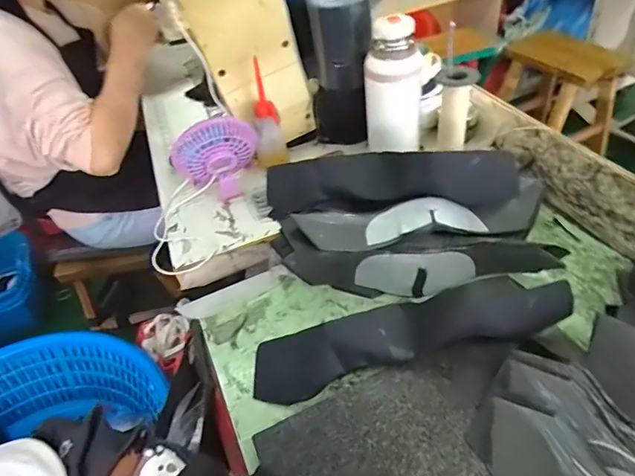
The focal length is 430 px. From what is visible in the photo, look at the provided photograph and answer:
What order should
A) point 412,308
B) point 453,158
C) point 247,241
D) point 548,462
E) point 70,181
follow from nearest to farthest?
point 548,462 < point 412,308 < point 453,158 < point 247,241 < point 70,181

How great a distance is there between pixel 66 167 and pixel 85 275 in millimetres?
417

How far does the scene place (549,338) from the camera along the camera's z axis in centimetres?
45.2

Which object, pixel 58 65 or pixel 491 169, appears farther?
pixel 58 65

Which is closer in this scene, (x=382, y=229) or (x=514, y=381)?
(x=514, y=381)

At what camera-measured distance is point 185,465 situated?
32.4cm

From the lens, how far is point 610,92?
5.336 feet

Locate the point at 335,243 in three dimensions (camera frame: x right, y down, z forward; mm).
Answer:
(22, 7, 521)

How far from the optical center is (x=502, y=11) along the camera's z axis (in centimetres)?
213.5

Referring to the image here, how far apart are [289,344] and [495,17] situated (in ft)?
7.465

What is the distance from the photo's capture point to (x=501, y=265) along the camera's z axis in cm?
52.2

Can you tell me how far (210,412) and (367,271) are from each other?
0.254m

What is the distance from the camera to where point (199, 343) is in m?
0.543

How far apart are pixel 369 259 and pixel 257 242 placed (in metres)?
0.171

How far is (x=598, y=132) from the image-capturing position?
1730mm

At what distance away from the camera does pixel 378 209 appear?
558 mm

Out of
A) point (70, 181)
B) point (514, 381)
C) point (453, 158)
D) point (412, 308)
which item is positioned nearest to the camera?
point (514, 381)

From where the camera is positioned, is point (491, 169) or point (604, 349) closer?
point (604, 349)

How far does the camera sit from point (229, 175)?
706mm

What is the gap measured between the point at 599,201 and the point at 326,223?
359 millimetres

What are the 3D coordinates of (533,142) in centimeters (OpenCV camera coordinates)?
(31.4, -13.9, 62.5)

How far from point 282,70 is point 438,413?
1.717ft

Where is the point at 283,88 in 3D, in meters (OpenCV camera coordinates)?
(-0.054, -0.240, 0.687)
